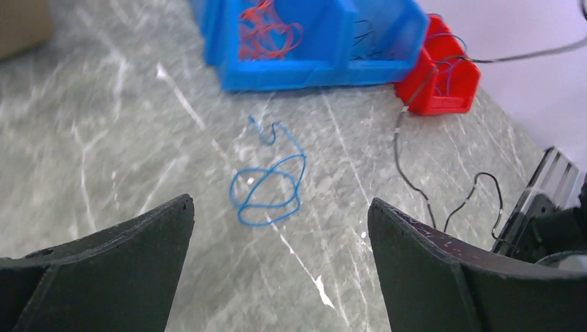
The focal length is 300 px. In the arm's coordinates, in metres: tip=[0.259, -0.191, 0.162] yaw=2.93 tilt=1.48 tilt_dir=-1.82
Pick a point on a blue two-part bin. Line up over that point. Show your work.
Blue two-part bin: at (335, 59)
Where the gripper would land: (224, 273)
Error right in the image ~ 0.089 m
Error up in the image ~ 0.251 m
Image right, in the arm's axes = (cos(yaw), sin(yaw)) = (cos(2.93), sin(2.93)) = (-0.978, 0.210)
Image up, in the arm's axes = (-sin(yaw), cos(yaw)) = (-0.210, -0.978)
Move = error right * image right + error up * image up = 0.089 * (-0.978, 0.210) + 0.251 * (-0.210, -0.978) = (-0.140, -0.227) m
New position = tip + move = (0.259, -0.191) + (-0.140, -0.227) = (0.119, -0.418) m
Distance to move = sqrt((-0.140)**2 + (-0.227)**2) = 0.267 m
Lined up to begin with (within 0.02 m)? 0.267 >= 0.02, so no
